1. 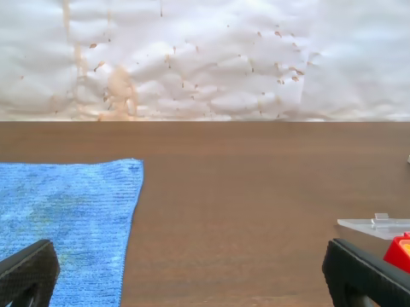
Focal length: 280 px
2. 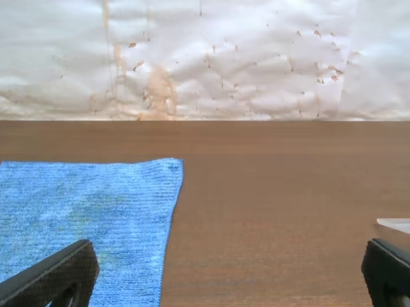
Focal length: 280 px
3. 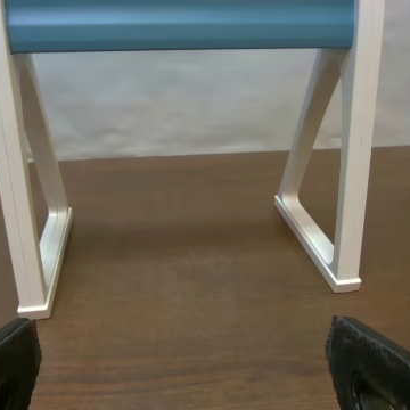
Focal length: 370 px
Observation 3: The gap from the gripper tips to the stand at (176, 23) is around 24.1 cm.
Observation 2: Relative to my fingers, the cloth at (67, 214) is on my left.
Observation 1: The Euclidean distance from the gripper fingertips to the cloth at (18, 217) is 33.0 cm.
